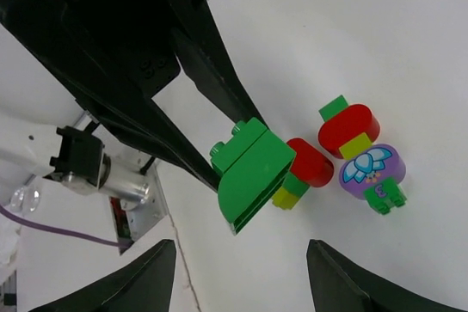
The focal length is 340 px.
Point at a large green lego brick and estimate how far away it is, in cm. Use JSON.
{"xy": [256, 174], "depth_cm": 16.3}
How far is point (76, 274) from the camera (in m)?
0.661
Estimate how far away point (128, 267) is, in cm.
10.7
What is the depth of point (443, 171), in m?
0.329
